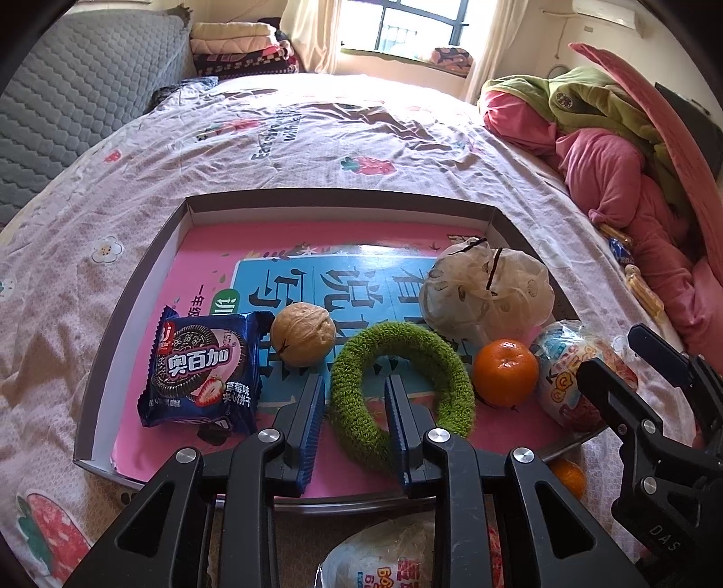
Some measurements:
Measured from the camera, the bed near (316, 135) is 374 millimetres away.
The estimated depth of the point at (526, 142) from the camera is 610 millimetres.
Seen from the camera, the point at (507, 125) lies at a depth of 619 millimetres.
The estimated depth of the point at (349, 212) from the camera is 239 millimetres.
Between the point at (503, 129) and the point at (471, 154), the object deeper in the scene is the point at (503, 129).
The point at (393, 471) sits 105 millimetres from the camera.
